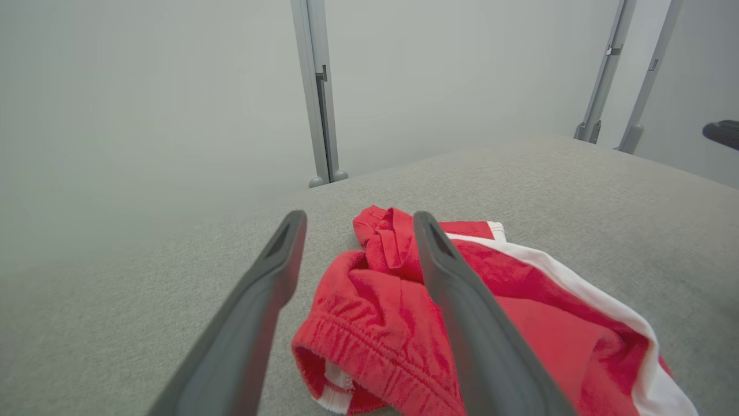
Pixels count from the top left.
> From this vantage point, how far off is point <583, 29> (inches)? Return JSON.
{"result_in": 34.2}
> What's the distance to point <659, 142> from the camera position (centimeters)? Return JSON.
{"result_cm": 102.9}
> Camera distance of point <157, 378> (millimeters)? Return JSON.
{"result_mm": 185}
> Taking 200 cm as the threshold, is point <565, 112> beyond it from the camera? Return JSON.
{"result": false}
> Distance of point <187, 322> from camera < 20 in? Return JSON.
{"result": true}
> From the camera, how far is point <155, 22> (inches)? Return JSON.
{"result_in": 18.2}
